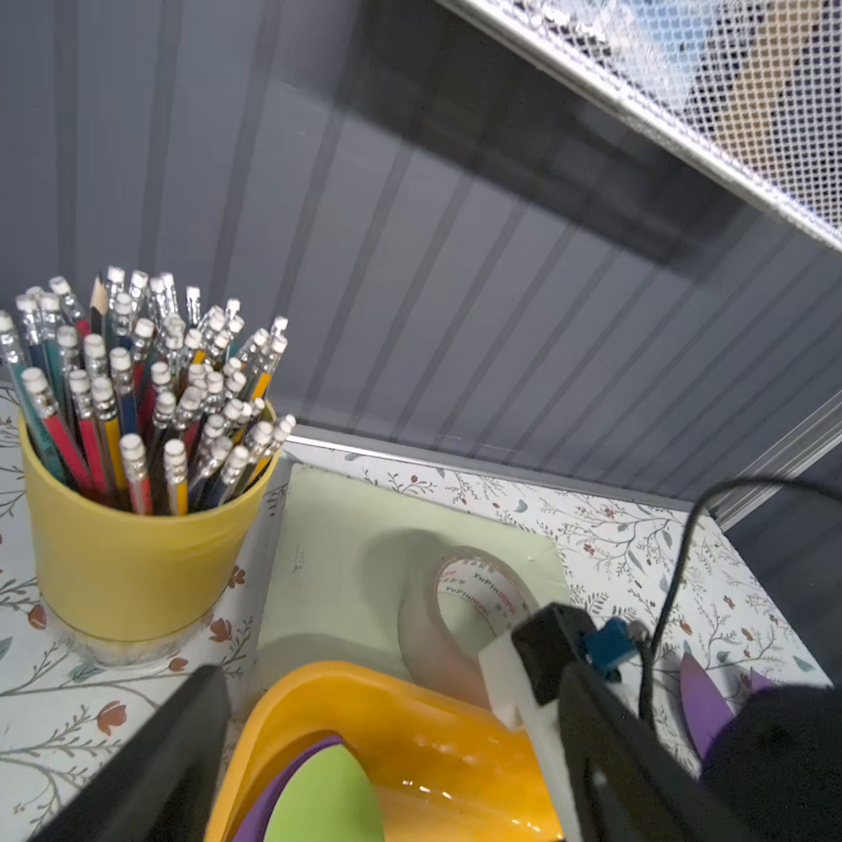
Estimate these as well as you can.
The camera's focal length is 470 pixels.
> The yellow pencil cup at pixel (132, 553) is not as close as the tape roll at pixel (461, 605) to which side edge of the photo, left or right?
right
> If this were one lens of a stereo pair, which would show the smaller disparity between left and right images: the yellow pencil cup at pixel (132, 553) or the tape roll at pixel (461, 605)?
the tape roll
